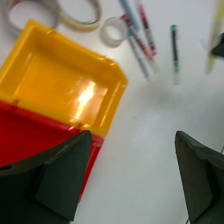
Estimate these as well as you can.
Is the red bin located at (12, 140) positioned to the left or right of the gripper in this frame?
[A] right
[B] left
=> [B] left
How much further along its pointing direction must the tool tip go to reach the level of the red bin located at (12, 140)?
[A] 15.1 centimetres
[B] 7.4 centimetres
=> [B] 7.4 centimetres
